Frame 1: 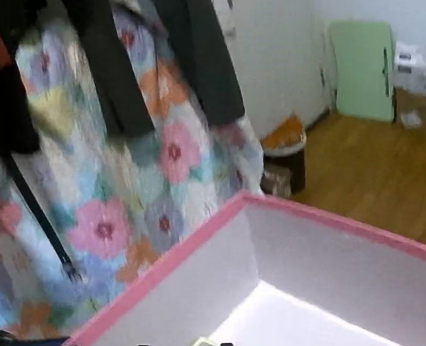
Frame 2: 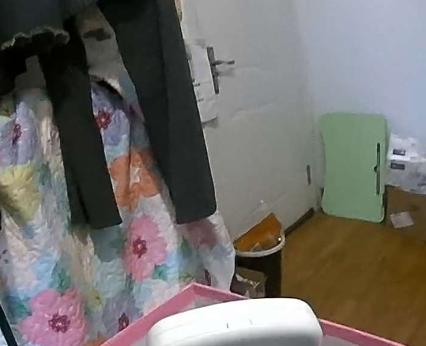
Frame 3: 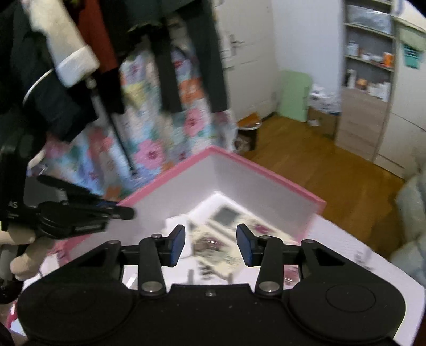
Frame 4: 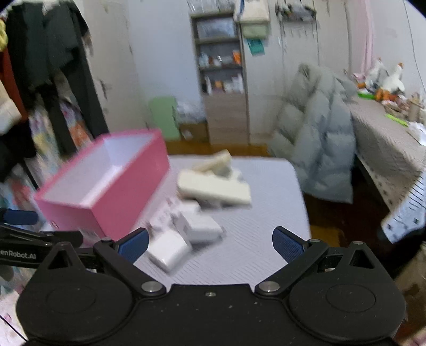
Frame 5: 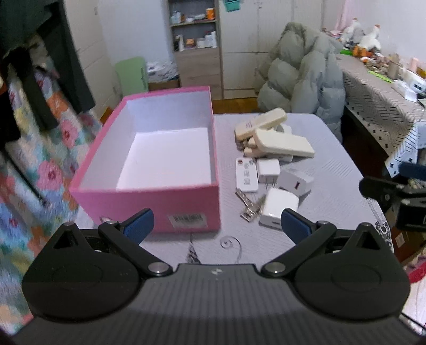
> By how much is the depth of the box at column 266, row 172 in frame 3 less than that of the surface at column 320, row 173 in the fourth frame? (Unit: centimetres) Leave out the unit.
57.3
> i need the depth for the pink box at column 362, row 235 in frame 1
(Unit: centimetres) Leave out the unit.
27.3
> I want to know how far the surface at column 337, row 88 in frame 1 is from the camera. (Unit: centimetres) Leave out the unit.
242.7
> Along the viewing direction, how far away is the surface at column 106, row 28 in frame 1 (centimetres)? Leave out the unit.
94.2
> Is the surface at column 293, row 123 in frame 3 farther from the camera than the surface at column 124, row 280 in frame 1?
Yes
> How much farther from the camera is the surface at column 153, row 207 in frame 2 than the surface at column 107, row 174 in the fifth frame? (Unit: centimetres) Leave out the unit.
85.7
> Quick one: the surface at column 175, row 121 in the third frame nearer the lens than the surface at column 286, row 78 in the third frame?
Yes
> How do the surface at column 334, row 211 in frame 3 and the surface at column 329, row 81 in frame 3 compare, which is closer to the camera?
surface at column 334, row 211 in frame 3
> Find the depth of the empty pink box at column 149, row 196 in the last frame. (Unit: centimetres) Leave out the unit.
21.7
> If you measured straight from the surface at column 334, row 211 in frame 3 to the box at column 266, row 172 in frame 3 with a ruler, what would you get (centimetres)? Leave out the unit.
117.7
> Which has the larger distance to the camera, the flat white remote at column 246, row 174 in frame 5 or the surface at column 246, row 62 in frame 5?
surface at column 246, row 62 in frame 5
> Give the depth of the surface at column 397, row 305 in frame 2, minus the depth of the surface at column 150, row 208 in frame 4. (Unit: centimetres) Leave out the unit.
121.5
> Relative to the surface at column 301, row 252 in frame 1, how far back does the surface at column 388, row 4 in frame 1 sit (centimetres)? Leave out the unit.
160.6
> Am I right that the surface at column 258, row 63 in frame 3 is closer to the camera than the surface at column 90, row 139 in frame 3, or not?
No
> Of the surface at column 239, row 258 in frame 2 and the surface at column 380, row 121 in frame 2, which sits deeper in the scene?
surface at column 380, row 121 in frame 2
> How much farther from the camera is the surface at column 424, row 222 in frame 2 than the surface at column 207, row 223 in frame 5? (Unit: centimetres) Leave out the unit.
175.4
